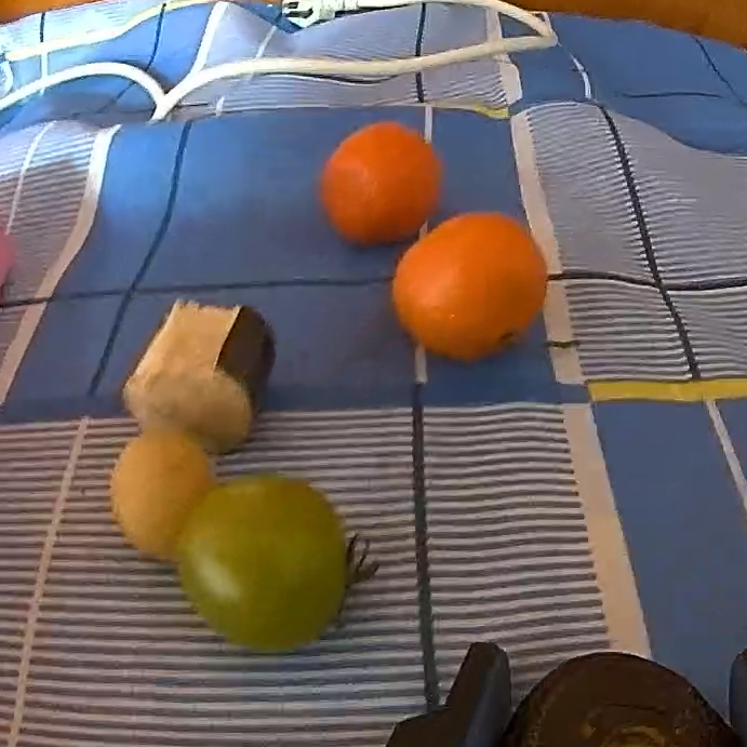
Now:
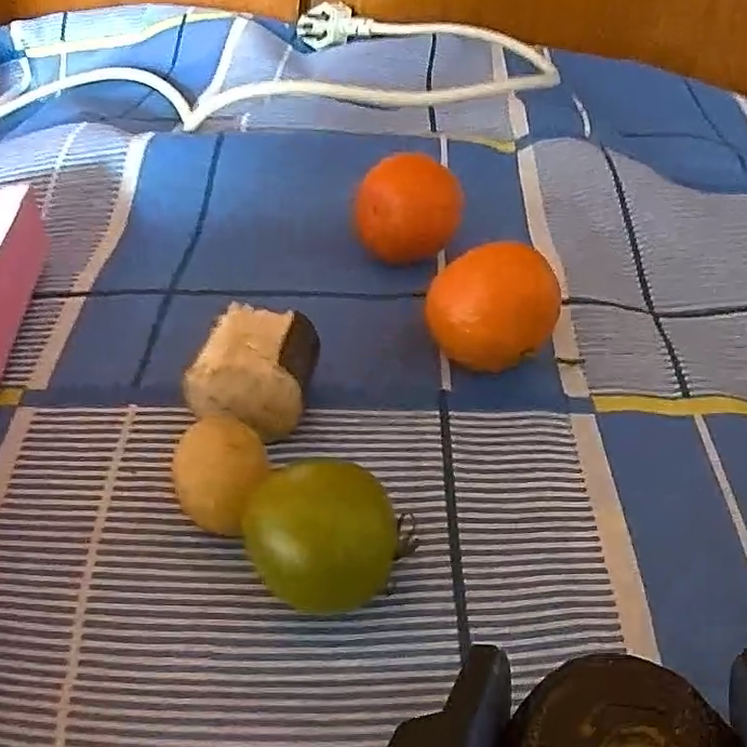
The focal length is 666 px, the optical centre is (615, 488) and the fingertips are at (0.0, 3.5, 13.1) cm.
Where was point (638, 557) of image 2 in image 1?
[635, 569]
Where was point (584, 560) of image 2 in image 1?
[573, 578]
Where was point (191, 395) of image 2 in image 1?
[134, 405]
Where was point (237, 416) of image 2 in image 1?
[181, 426]
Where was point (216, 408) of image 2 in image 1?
[158, 419]
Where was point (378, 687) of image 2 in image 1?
[333, 733]
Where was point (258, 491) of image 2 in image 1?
[195, 514]
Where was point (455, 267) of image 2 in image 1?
[426, 244]
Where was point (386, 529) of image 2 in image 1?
[334, 554]
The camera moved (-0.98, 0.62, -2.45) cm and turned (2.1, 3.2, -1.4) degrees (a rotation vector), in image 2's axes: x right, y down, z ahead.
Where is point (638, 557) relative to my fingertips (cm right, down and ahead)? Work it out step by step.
Match in image 1: (635, 569)
Lens distortion: small
Corrected for the turn = (635, 569) rotated by (-2.1, -3.2, 1.4) degrees = (596, 594)
Disparity in x = 596 - 638 = -42 px
Pixels from centre = 596 - 615 = -19 px
Depth = (focal length × move right - pixels from centre × move ahead) / disparity = (666 × (-0.98) - (-19) × (-2.45)) / (-42) = (-652.68 - 46.55) / (-42) = -699.23 / (-42) = 16.6 cm
Right of the camera = (x - centre x) × depth / focal length = (638 - 615) × 16.6 / 666 = 0.6 cm
Down from the camera = (y - centre y) × depth / focal length = (557 - 488) × 16.6 / 666 = 1.7 cm
Offset = (right, down, depth) - fingertips = (0.6, 1.7, 16.6) - (0.0, 3.5, 13.1) = (0.6, -1.8, 3.5) cm
If I closed now, would that point be between the fingertips? no
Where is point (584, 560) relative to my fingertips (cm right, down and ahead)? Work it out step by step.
Match in image 1: (573, 578)
Lens distortion: small
Corrected for the turn = (573, 578) rotated by (-2.1, -3.2, 1.4) degrees = (533, 602)
Disparity in x = 533 - 584 = -51 px
Pixels from centre = 533 - 615 = -82 px
Depth = (focal length × move right - pixels from centre × move ahead) / disparity = (666 × (-0.98) - (-82) × (-2.45)) / (-51) = (-652.68 - 200.9) / (-51) = -853.58 / (-51) = 16.7 cm
Right of the camera = (x - centre x) × depth / focal length = (584 - 615) × 16.7 / 666 = -0.8 cm
Down from the camera = (y - centre y) × depth / focal length = (560 - 488) × 16.7 / 666 = 1.8 cm
Offset = (right, down, depth) - fingertips = (-0.8, 1.8, 16.7) - (0.0, 3.5, 13.1) = (-0.8, -1.7, 3.6) cm
If I closed now, would that point be between the fingertips? no
